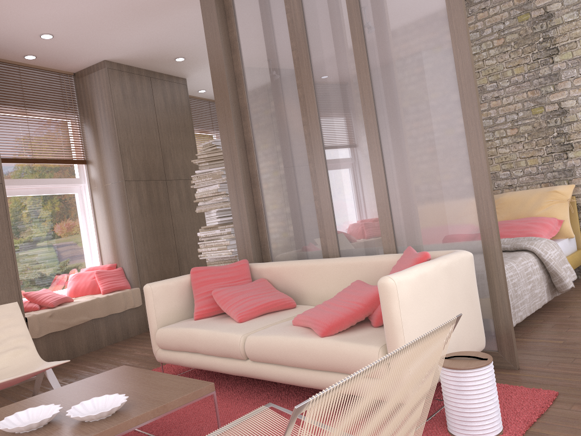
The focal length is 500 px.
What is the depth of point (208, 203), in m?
5.769
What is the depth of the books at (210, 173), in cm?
575.8
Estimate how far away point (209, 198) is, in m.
5.757
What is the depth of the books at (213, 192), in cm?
577.6
